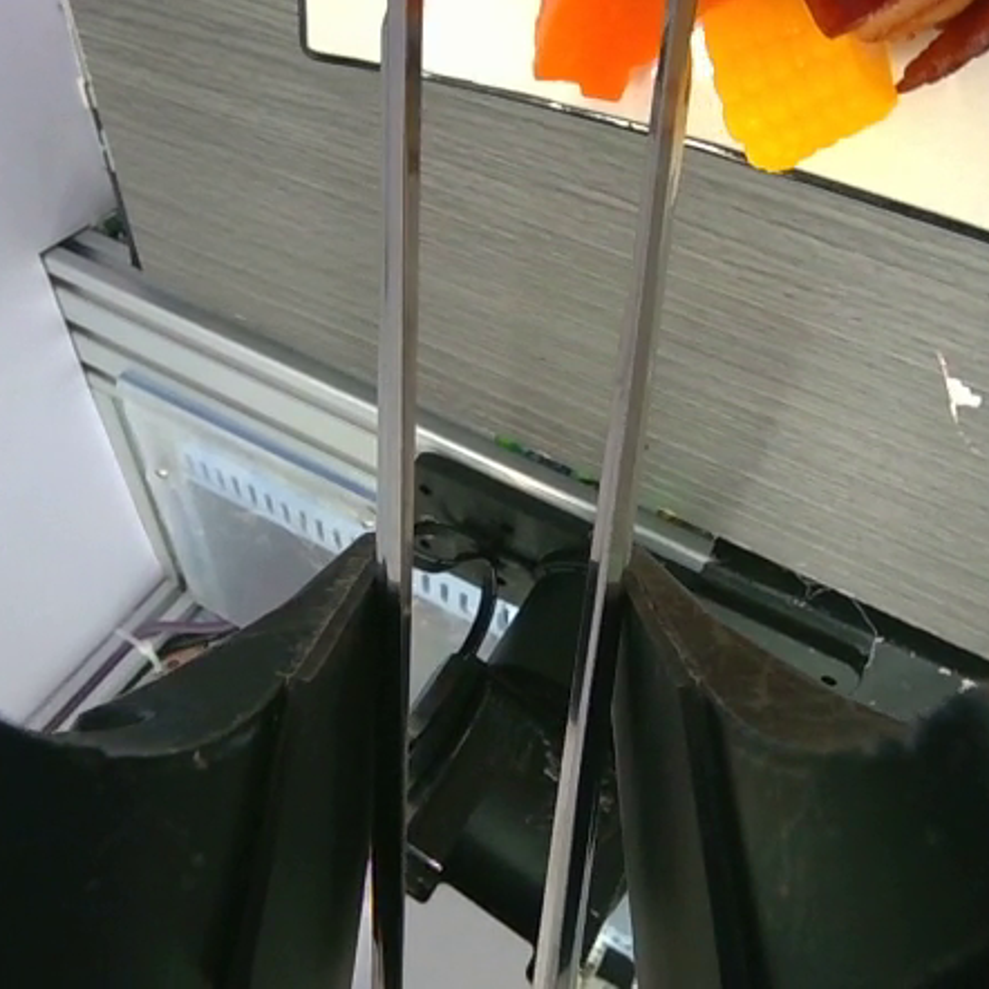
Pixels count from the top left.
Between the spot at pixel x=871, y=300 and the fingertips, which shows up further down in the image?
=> The fingertips are further down in the image.
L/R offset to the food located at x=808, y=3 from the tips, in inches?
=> My estimate is 2.2 in right.
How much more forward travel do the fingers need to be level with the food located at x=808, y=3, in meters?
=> That'd be 0.078 m.
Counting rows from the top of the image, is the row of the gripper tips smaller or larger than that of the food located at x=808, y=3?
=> The row number is larger for the gripper tips.
